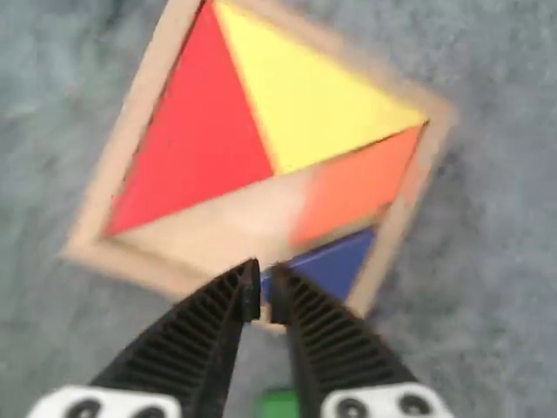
1. Of the yellow triangle near (304, 104) and point (215, 318), which has the smaller depth? Reply in plain English.
Should be point (215, 318).
2. How far from the yellow triangle near (304, 104) is the red triangle near (201, 138)? Reply in plain English.
roughly 4.3 centimeters
3. Depth estimate for point (199, 320), please. Reply in plain English.
10.0 centimeters or so.
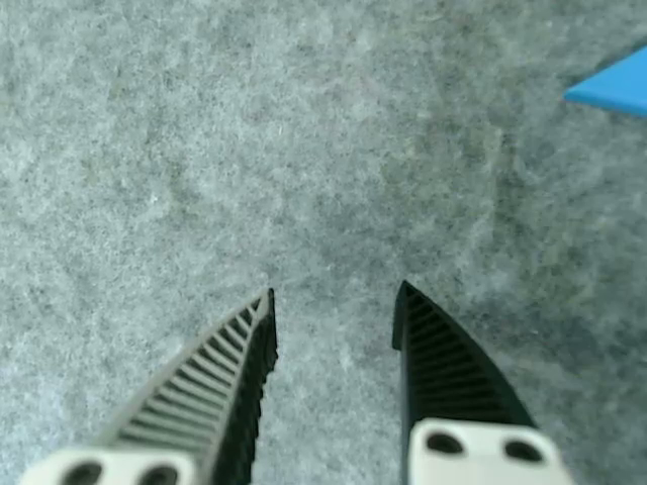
4. Of point (381, 159) and the light blue triangle near (618, 86), which has the smaller depth? Reply in plain English.
Should be the light blue triangle near (618, 86).
5. How far from the light blue triangle near (618, 86) is point (119, 102)? Reply in plain English.
roughly 15.3 centimeters
6. Depth estimate for point (228, 199), please. Reply in plain English.
15.0 centimeters or so.
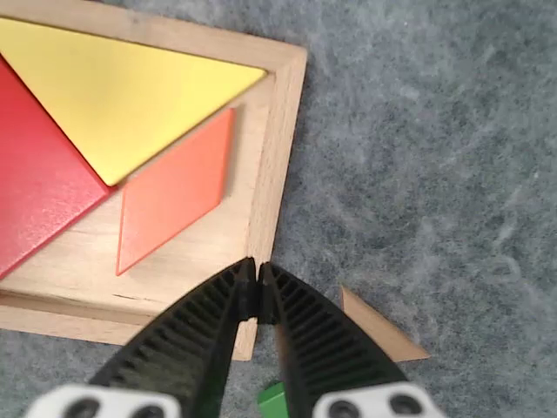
7. How far from the tan triangle near (379, 331) is the big yellow triangle near (123, 97)? Reply in plain English.
roughly 13.6 centimeters
8. Depth estimate for the big red triangle near (35, 183), please. Reply in plain English.
14.8 centimeters or so.
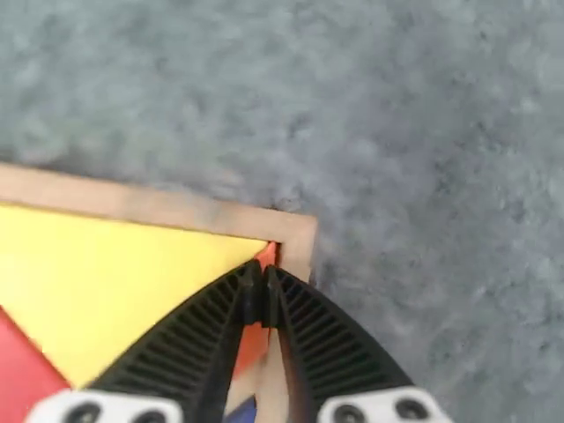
9. How far from the tray near (159, 211) is point (352, 381)? Reply in plain English.
roughly 7.6 centimeters
10. Depth estimate for the tray near (159, 211), please. Reply in plain English.
12.4 centimeters or so.
